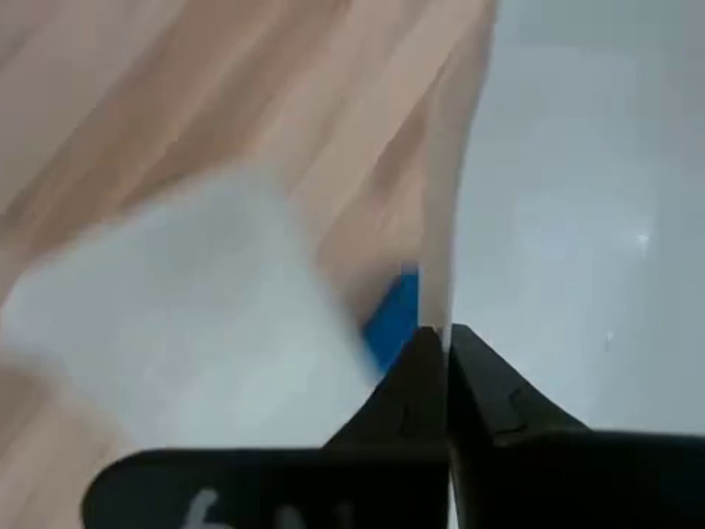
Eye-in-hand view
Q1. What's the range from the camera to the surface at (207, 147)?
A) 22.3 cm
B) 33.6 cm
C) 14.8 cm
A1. B) 33.6 cm

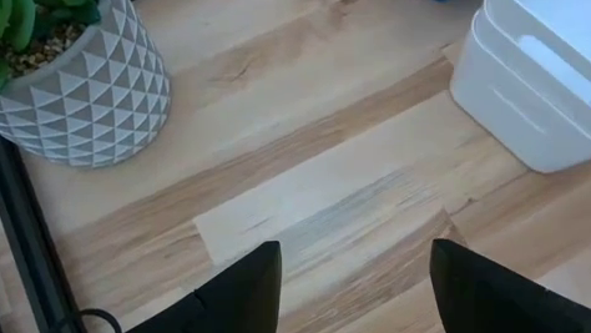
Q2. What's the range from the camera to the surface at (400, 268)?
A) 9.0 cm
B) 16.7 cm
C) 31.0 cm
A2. C) 31.0 cm

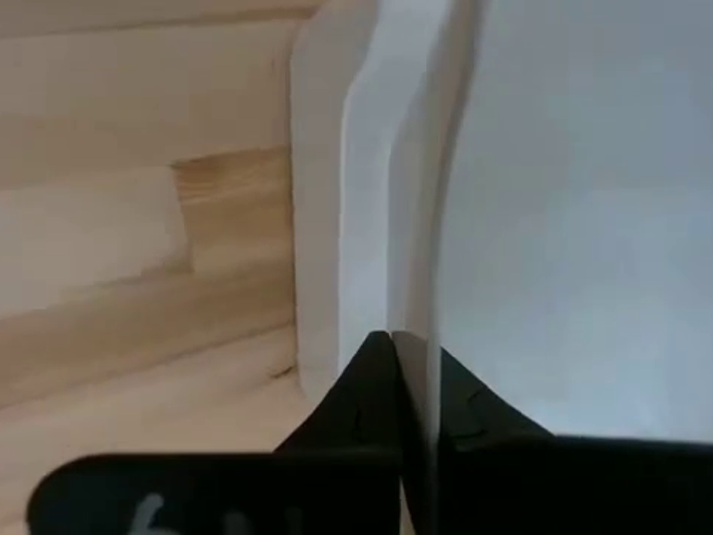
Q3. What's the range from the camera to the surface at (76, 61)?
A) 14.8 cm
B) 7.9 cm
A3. A) 14.8 cm

